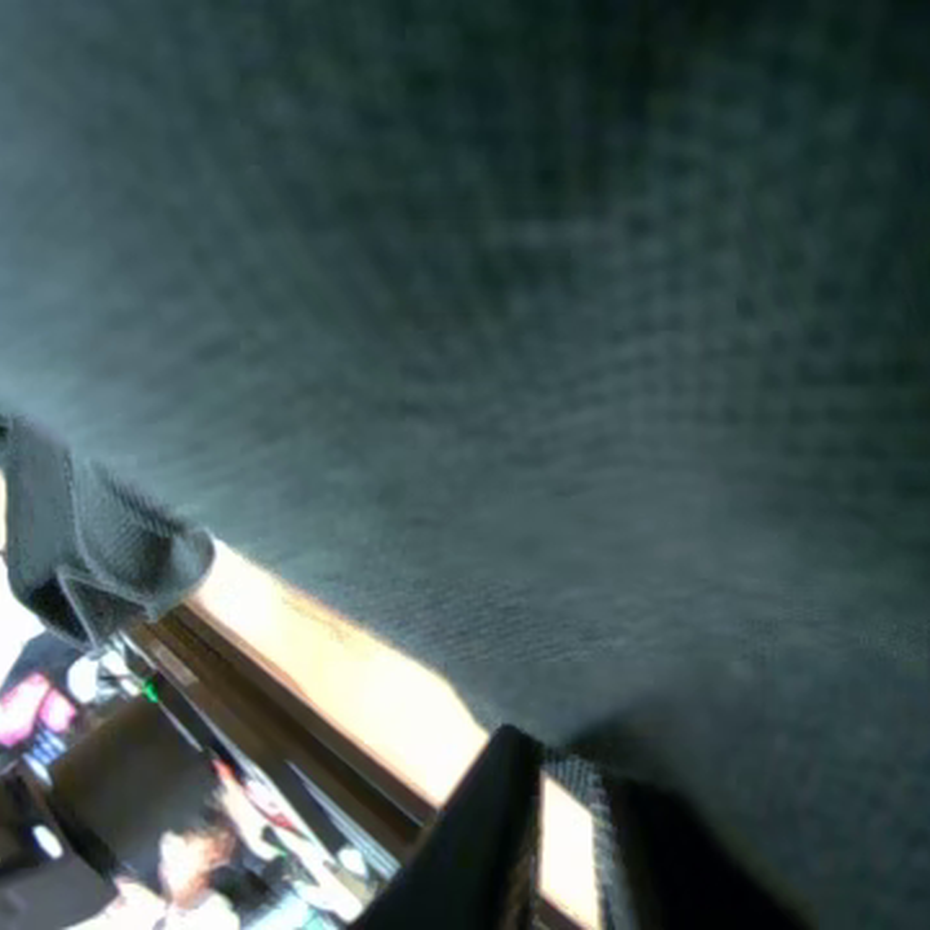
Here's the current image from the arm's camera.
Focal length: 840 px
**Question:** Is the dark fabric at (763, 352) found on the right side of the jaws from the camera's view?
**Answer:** yes

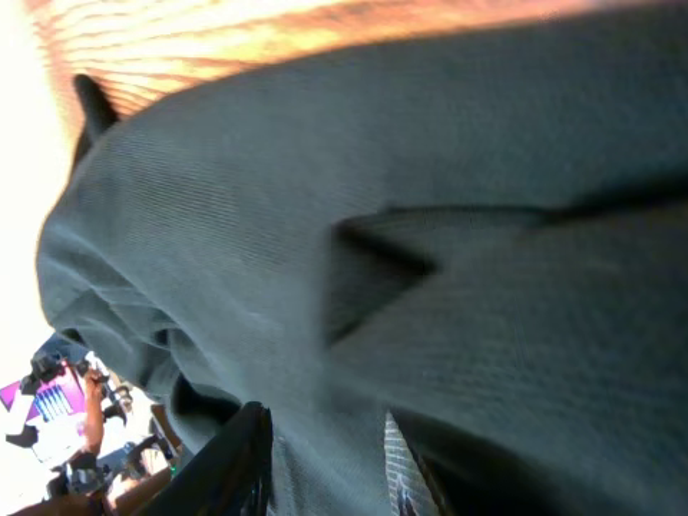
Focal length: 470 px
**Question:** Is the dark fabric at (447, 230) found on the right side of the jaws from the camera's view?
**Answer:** yes

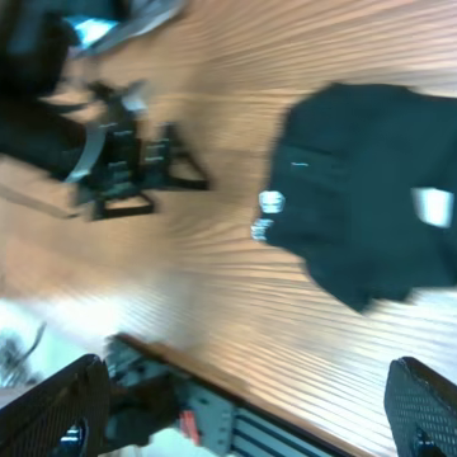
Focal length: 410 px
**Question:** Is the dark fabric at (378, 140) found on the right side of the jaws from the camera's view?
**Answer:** yes

